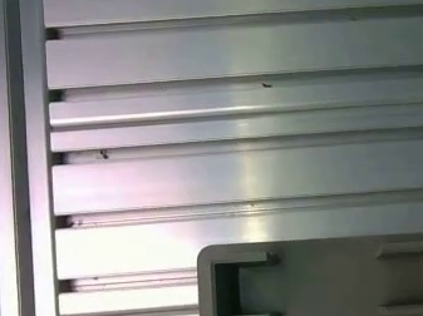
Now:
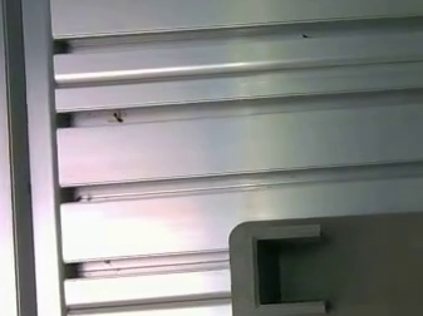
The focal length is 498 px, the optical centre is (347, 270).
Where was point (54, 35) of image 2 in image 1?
[50, 86]
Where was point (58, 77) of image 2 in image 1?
[53, 121]
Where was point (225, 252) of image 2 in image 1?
[194, 270]
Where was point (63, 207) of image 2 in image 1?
[57, 232]
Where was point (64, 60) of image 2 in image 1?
[58, 107]
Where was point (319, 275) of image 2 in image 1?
[273, 290]
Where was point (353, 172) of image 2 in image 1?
[303, 202]
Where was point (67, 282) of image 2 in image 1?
[61, 296]
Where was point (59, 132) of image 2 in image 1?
[54, 168]
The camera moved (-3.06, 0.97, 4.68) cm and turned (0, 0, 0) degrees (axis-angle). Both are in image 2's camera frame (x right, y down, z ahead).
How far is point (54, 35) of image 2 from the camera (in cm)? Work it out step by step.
Same point in image 1: (50, 86)
Lens distortion: too large to triangulate
Estimated depth ≈ 26.0 cm
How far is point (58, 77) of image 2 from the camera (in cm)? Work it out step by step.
Same point in image 1: (53, 121)
Lens distortion: too large to triangulate
Estimated depth ≈ 25.9 cm
